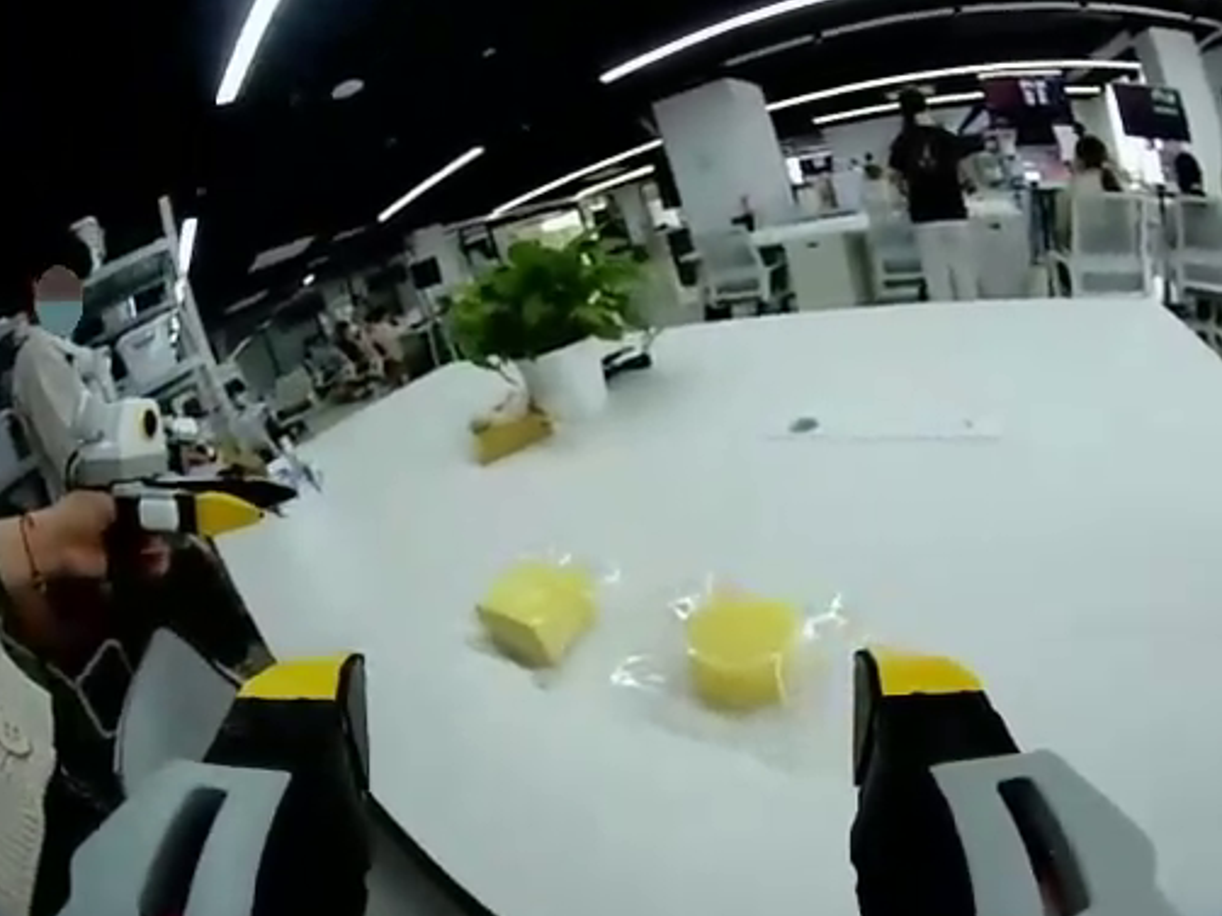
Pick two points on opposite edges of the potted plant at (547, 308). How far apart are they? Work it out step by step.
Real size ≈ 26.1 cm
Endpoints: (520, 371), (579, 236)
Apparent size = √((579 - 520)² + (371 - 236)²) = 147 px
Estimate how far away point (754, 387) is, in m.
0.799
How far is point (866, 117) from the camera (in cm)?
464.0
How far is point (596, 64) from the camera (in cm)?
370.3
